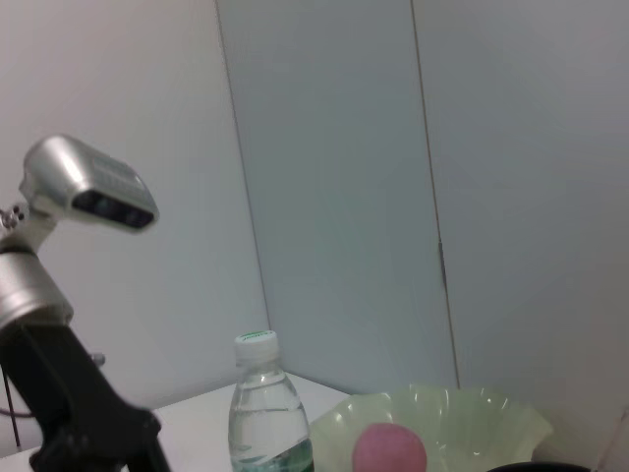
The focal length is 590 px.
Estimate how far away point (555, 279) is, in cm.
52.4
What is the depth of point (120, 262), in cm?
85.1
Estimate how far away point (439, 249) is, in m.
0.634
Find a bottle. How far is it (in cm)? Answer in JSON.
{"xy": [263, 414], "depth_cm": 41.7}
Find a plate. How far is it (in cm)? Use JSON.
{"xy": [491, 424], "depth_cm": 57.4}
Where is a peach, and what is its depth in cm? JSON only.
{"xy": [390, 451], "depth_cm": 51.0}
